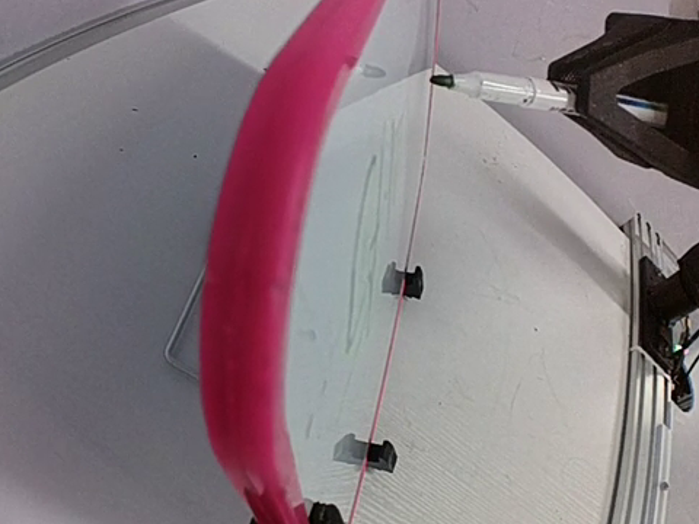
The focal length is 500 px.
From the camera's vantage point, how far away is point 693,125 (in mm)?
161

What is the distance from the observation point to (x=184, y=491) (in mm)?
259

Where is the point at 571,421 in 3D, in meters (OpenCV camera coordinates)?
(0.227, 0.158, 0.452)

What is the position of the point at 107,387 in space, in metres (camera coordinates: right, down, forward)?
(-0.146, 0.077, 0.268)

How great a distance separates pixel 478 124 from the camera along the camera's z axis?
0.679m

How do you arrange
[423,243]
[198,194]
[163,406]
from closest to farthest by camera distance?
[163,406] < [198,194] < [423,243]

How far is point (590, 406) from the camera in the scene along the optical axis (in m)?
0.478

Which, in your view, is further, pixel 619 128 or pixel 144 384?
pixel 144 384

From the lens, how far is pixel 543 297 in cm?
53.4

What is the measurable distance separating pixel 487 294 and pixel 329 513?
42.5cm

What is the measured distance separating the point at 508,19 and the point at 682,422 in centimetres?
63.1

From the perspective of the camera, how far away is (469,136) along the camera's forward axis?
0.648 meters

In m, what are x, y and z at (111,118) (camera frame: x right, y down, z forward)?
(-0.200, -0.124, 0.376)

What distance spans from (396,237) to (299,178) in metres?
0.410

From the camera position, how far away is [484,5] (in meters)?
0.670

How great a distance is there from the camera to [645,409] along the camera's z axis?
1.700 feet

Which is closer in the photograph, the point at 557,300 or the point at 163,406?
the point at 163,406

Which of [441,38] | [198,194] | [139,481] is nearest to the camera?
[139,481]

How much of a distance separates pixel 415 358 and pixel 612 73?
0.293m

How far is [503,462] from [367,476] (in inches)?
5.34

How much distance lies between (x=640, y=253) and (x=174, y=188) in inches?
27.75

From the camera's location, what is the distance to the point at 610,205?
0.783m

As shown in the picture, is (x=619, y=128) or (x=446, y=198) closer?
(x=619, y=128)
